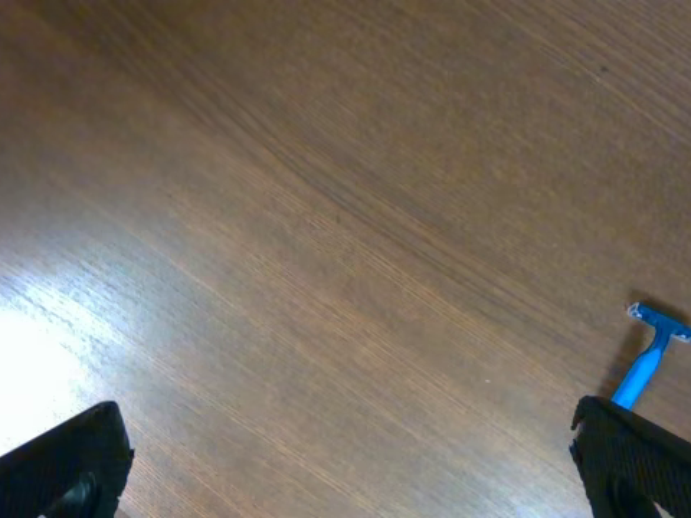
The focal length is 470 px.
**Is the spot at pixel (51, 384) less than 0.5 m away from where the picture was taken?**
yes

**Is the spot at pixel (239, 101) less than 0.16 m away from where the picture was taken?**
no

**Is the spot at pixel (55, 279) less than 0.5 m away from where the picture was taken?**
yes

**Is the spot at pixel (490, 379) less than 0.8 m away from where the picture was taken?**
yes

**Is the spot at pixel (307, 26) less than 0.62 m away from where the picture was taken?**
yes

